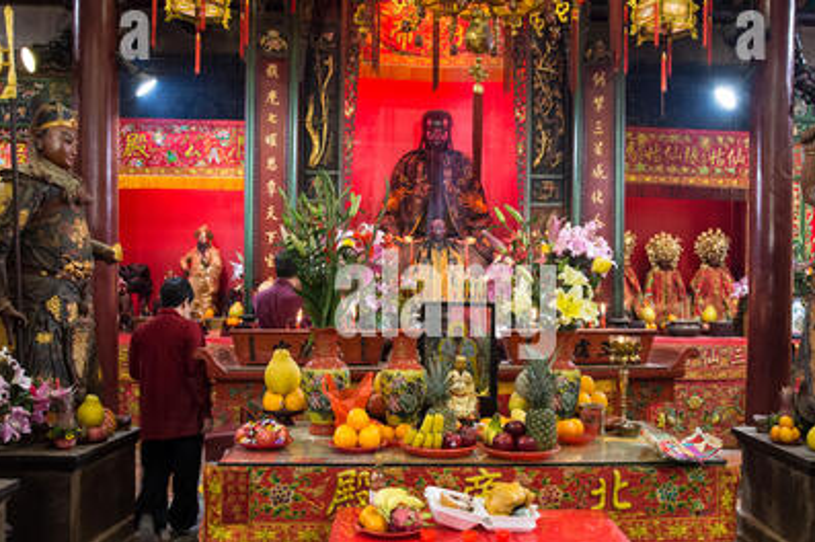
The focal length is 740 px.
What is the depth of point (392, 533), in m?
1.91
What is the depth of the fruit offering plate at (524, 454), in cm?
239.1
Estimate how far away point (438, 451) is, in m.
2.40
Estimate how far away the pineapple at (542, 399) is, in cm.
248.8
